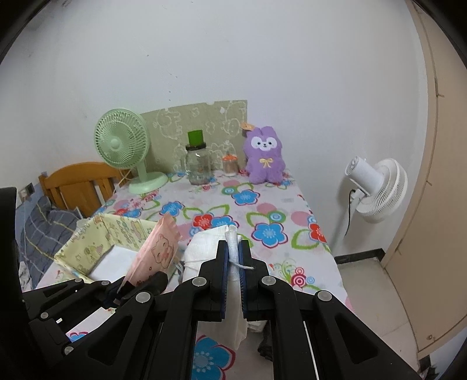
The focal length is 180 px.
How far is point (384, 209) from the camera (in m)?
0.475
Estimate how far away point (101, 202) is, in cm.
87.2
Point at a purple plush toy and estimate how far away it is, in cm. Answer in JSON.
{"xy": [261, 147], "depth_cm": 59.5}
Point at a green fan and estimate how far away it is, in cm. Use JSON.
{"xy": [120, 132], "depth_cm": 45.3}
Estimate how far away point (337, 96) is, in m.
0.556
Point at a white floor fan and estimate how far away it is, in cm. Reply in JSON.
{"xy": [381, 190], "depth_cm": 50.6}
